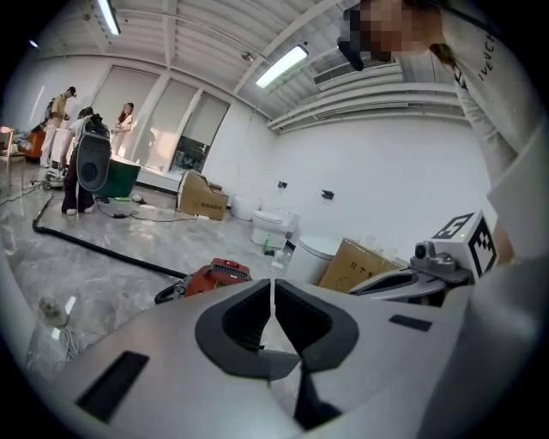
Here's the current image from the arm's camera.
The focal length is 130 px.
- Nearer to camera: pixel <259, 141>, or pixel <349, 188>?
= pixel <349, 188>
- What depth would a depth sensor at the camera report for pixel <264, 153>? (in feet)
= 11.3
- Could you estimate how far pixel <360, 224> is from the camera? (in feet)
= 4.8
